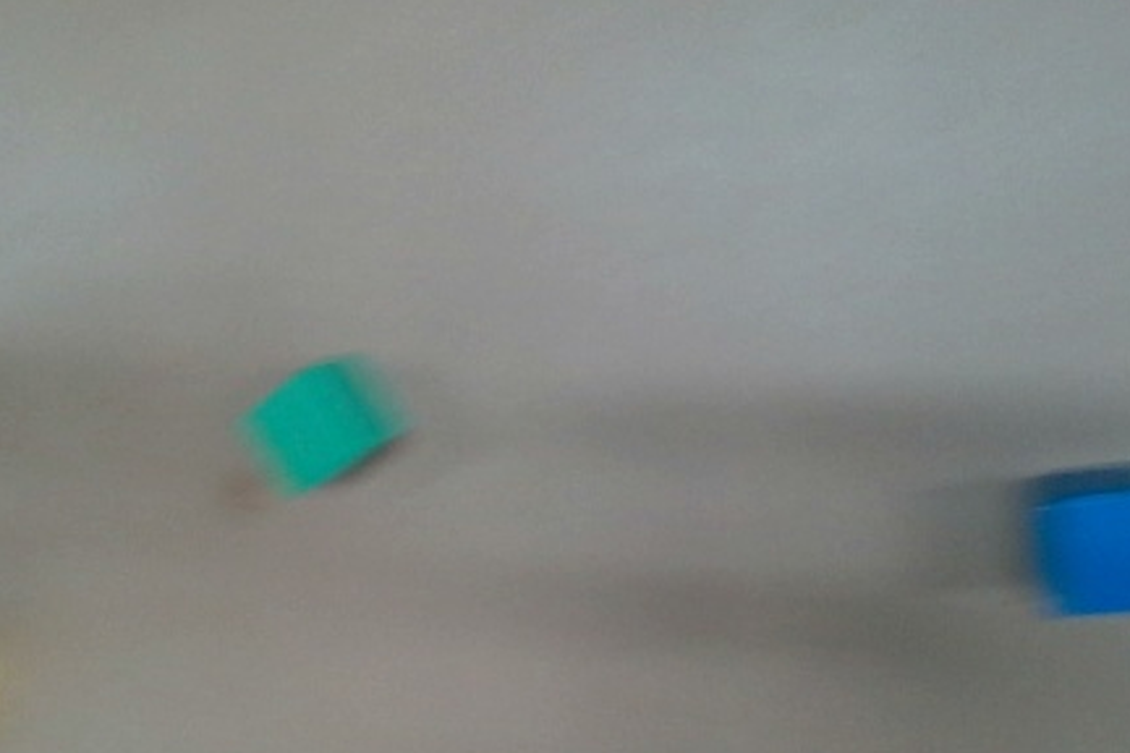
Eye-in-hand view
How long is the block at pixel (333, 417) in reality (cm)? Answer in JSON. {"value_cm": 7.8}
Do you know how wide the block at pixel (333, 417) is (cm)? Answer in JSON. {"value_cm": 5.5}
